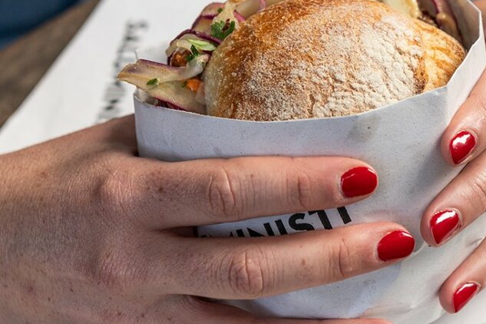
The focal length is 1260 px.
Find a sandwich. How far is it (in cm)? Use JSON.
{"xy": [309, 48], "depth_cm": 40.3}
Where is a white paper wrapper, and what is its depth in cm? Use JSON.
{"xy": [392, 198], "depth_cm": 40.5}
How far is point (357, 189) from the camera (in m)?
0.39
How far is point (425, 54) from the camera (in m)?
0.41
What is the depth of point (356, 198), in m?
0.40
